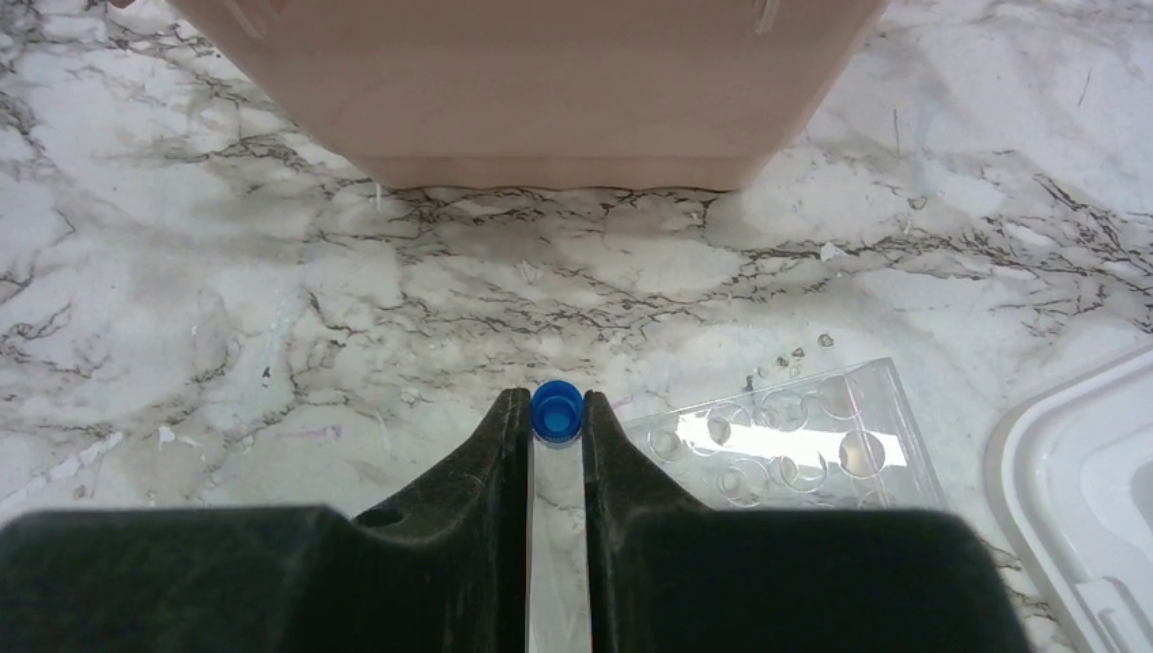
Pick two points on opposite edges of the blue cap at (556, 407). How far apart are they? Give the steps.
Real size ≈ 1.4 cm
Edges: (556, 380), (556, 444)
Size in pixels = 444 - 380 = 64 px
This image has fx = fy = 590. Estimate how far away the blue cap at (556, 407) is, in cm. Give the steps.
Distance from the camera = focal length · real size / size in pixels = 590 · 1.4 / 64 = 12.9 cm
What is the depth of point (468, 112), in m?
0.176
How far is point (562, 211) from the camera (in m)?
0.249
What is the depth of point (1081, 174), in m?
0.240
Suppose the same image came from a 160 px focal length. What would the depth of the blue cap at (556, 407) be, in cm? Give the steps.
Distance from the camera = focal length · real size / size in pixels = 160 · 1.4 / 64 = 3.5 cm
